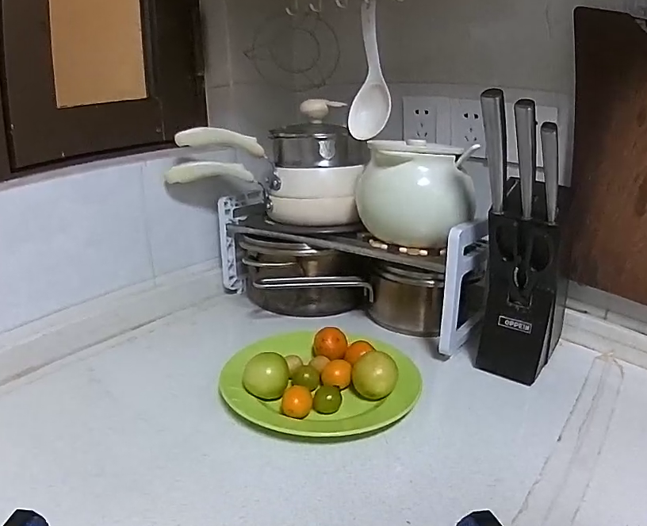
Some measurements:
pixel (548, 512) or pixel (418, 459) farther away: Pixel (418, 459)
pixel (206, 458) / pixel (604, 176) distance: 598 millimetres
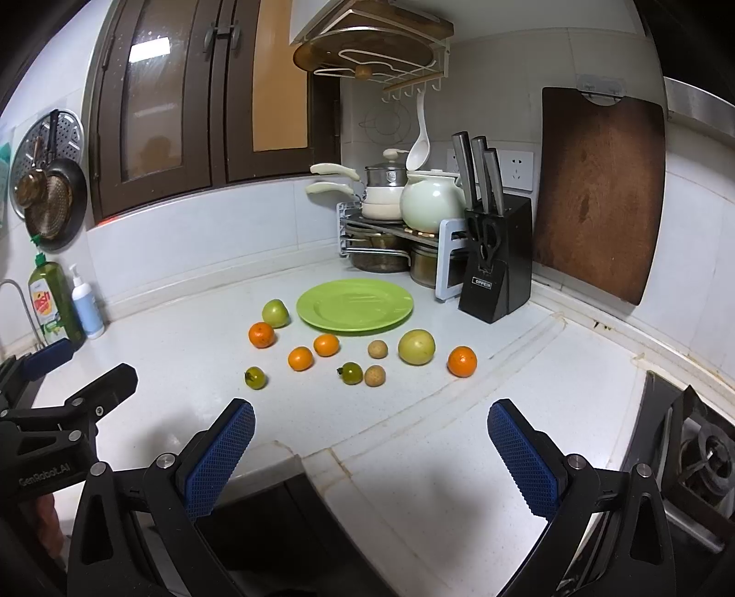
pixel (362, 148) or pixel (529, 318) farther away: Pixel (362, 148)
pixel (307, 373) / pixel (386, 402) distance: 119 millimetres
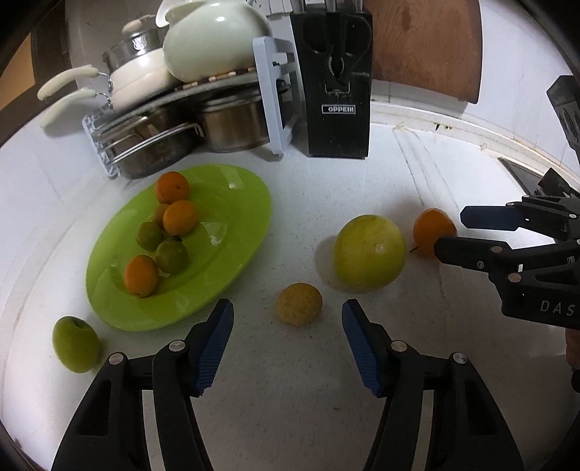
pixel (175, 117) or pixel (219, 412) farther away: Pixel (175, 117)
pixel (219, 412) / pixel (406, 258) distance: 176 millimetres
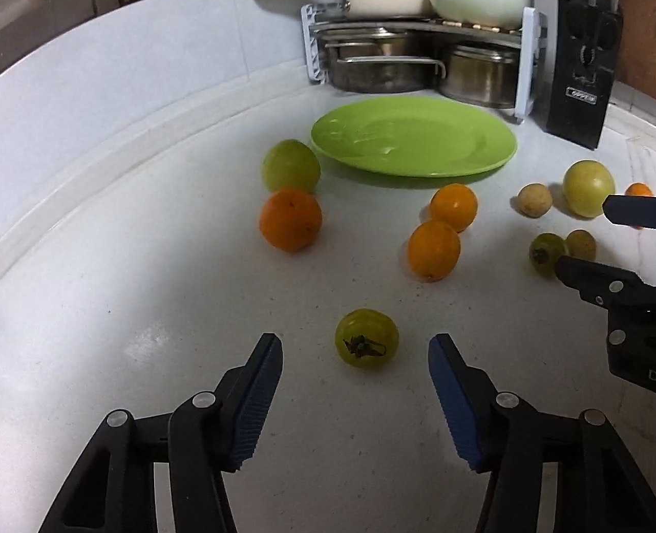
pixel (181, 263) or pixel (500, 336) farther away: Pixel (181, 263)
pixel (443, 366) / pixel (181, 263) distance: 201 millimetres
